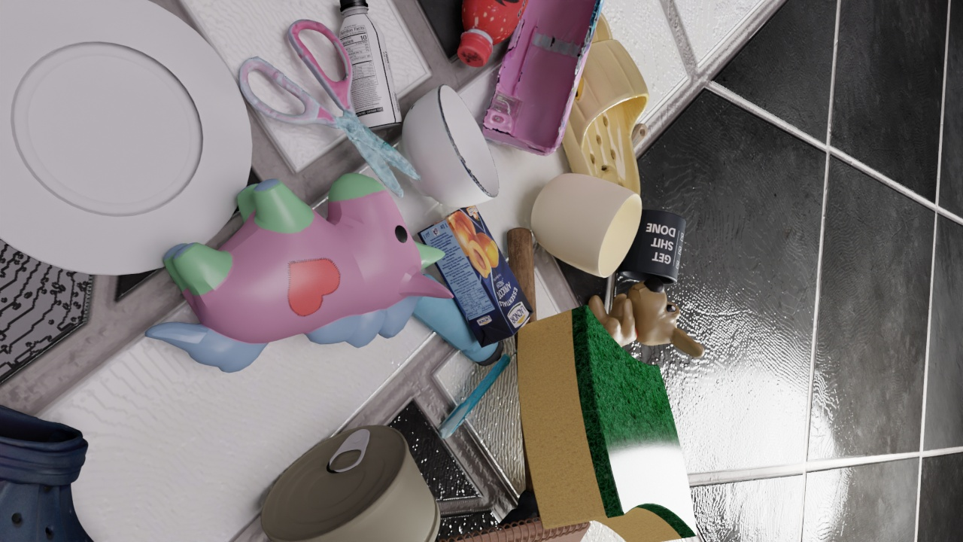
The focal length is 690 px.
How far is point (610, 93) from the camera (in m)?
0.747
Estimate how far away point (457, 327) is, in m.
0.666
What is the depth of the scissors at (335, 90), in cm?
58.0
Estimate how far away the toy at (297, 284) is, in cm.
55.2
